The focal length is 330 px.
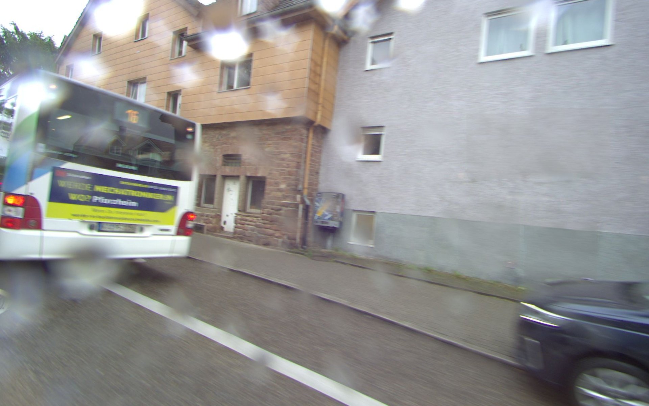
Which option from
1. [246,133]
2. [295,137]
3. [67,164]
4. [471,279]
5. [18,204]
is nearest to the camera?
[18,204]

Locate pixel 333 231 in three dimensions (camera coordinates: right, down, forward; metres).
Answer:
(0.23, 0.60, 10.59)

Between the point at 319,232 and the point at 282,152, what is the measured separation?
2751 millimetres

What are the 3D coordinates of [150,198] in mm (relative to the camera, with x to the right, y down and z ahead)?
(-2739, -209, 5207)

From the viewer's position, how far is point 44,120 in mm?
4097

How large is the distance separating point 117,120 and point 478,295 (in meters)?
7.26

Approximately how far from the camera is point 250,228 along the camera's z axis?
10.8 metres

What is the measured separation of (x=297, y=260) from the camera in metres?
8.78

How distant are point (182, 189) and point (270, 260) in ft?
11.6

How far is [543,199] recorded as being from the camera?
26.0 feet

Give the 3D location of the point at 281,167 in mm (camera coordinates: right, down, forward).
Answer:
(-1399, -1314, 10348)

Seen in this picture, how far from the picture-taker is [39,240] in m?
4.13

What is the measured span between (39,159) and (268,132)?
277 inches

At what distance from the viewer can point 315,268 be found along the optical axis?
320 inches

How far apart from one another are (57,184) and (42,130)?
2.13 feet

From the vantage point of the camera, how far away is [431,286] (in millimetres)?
7357

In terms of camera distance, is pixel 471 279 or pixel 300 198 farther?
pixel 300 198

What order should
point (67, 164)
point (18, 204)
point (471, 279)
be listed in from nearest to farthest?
1. point (18, 204)
2. point (67, 164)
3. point (471, 279)

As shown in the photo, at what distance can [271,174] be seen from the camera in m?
10.5

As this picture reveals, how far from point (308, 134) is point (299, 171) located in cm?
120

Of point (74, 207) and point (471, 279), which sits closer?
point (74, 207)

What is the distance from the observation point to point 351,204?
34.5ft

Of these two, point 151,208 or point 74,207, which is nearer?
point 74,207
